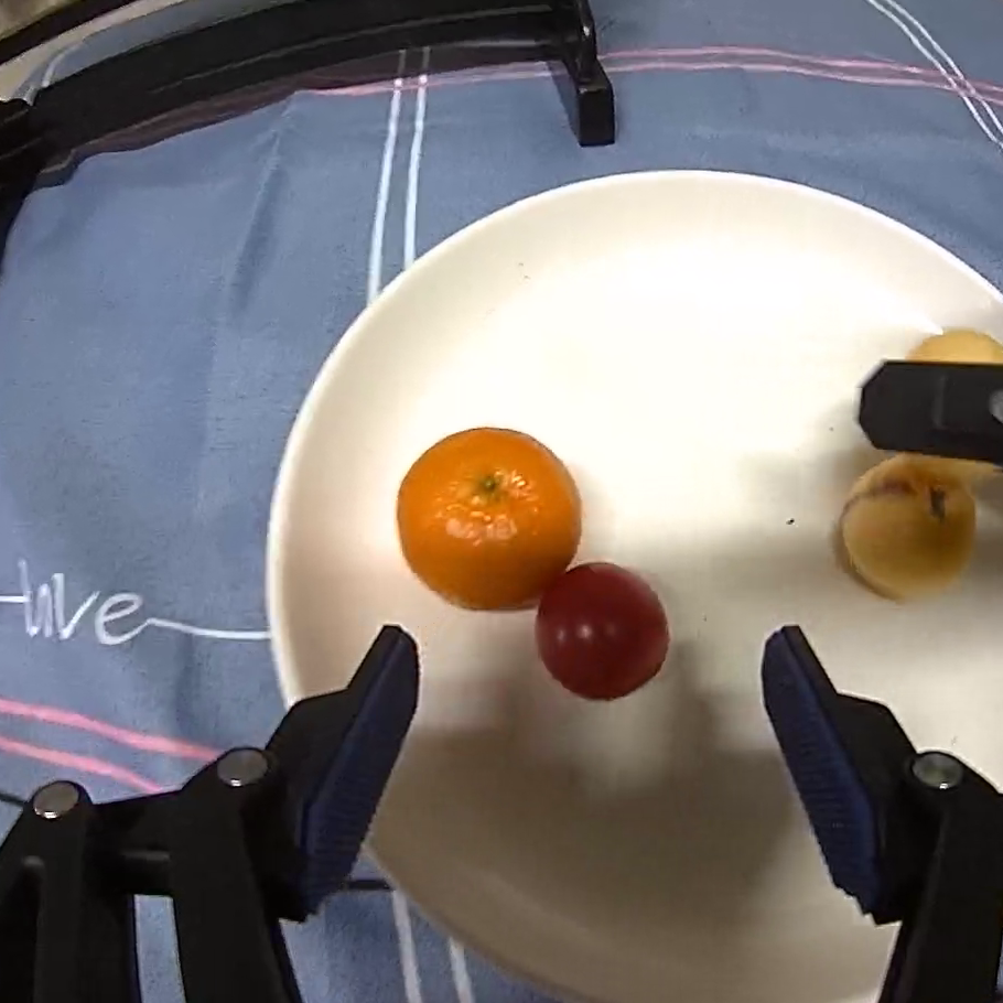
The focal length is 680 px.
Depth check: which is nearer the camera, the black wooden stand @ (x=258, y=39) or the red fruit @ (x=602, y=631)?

The red fruit is in front.

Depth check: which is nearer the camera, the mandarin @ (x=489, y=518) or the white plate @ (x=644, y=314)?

The mandarin is in front.

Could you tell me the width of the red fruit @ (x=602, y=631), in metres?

I'd estimate 0.032 m.

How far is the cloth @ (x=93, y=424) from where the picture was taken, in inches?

The depth is 8.0 in.

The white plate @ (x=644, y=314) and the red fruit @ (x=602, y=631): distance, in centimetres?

Close to 11.4 cm.

